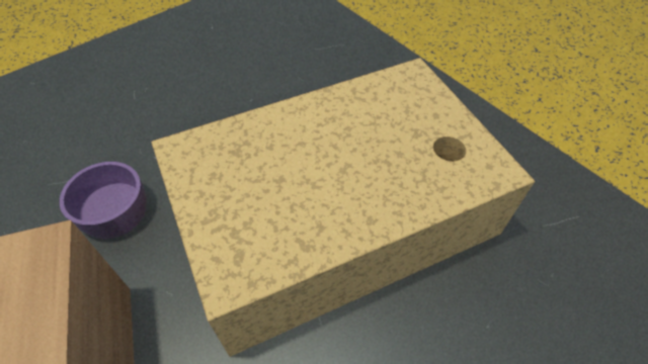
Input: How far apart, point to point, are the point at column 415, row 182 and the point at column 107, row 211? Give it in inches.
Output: 7.7
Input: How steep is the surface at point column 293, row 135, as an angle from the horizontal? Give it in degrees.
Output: 0
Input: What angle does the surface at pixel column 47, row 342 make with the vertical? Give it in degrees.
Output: 90
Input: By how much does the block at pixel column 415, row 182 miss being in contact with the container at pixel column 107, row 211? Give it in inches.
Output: 0.7
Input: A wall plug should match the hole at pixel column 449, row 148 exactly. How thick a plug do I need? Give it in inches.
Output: 0.7
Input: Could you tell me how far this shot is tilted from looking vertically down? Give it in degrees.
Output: 36
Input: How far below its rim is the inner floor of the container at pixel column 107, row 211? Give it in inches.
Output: 0.7
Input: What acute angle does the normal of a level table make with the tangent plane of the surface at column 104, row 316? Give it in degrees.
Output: 0
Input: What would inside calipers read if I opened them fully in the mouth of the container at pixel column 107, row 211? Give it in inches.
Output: 1.7
